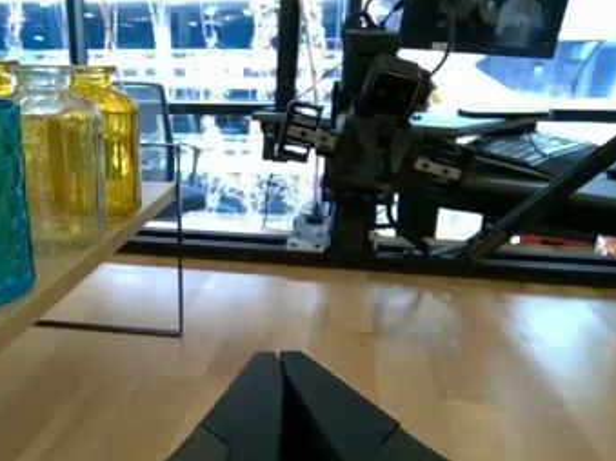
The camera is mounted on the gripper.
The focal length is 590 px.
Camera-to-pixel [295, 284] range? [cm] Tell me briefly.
Somewhere near 71.0 cm.
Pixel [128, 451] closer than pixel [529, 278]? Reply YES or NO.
YES
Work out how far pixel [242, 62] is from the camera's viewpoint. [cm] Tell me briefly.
Somewhere near 309.5 cm.
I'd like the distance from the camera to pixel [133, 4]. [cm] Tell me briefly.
The depth is 303.3 cm.
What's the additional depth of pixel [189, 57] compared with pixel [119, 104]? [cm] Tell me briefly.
273.0 cm behind.
